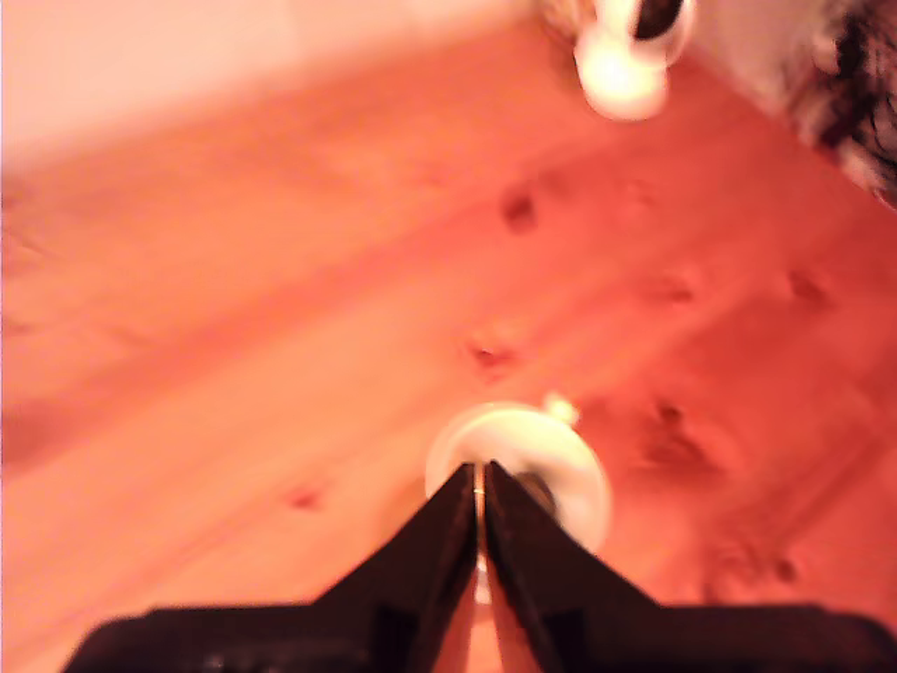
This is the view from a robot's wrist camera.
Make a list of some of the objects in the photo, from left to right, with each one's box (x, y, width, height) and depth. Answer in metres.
white object: [425, 395, 186, 209], 0.331 m
white object: [575, 0, 120, 121], 0.565 m

